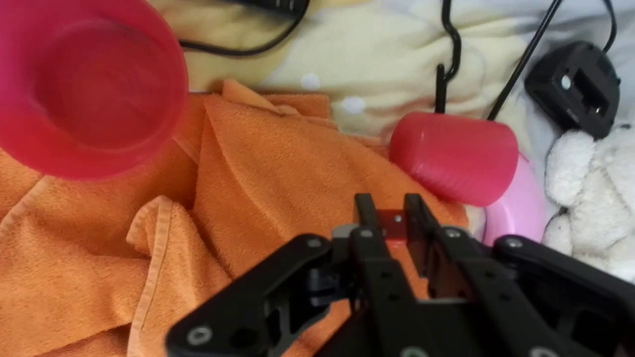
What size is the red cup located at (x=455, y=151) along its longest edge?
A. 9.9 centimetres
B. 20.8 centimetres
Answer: A.
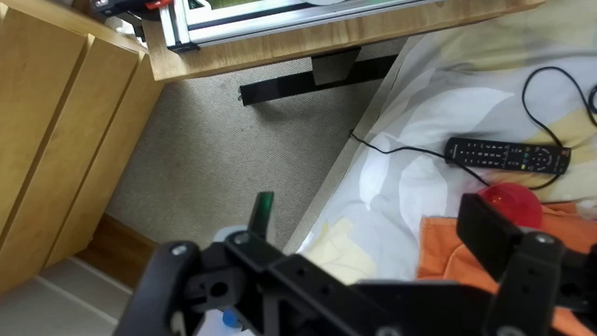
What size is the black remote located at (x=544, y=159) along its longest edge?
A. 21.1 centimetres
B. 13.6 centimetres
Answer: A.
